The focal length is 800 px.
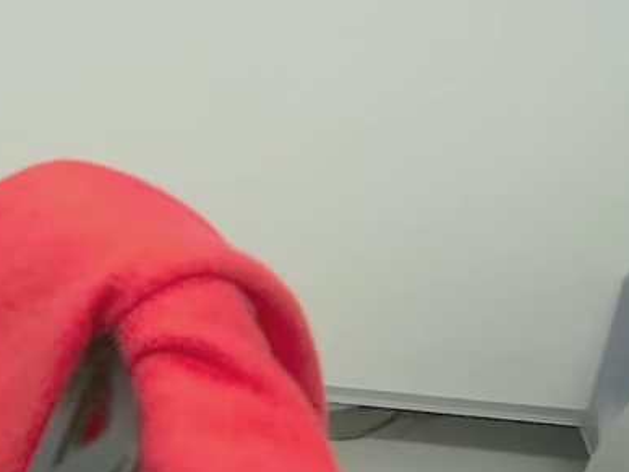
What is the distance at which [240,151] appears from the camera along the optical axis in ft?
2.307

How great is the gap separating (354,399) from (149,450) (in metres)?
0.769

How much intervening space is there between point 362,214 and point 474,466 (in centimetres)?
30.4

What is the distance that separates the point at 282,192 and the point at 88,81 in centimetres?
19.6

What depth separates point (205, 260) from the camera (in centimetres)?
8.2

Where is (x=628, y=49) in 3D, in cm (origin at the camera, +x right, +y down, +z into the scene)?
(22.6, -13.6, 65.1)

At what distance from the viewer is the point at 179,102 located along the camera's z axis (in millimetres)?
686

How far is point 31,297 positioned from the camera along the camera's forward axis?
8.0cm

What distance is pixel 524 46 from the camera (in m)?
0.652

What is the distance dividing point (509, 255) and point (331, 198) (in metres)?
0.162

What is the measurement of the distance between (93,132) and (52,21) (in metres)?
0.100

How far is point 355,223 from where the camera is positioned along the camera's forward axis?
2.393 feet

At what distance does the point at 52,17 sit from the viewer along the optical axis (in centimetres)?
65.5

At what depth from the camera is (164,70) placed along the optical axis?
673 mm

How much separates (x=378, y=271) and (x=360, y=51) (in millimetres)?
201

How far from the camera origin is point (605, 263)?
0.735m

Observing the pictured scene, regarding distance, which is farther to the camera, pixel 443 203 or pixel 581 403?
pixel 581 403

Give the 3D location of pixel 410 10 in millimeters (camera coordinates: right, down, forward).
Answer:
(69, -170, 643)

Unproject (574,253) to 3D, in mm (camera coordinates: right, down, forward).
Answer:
(216, 17, 732)
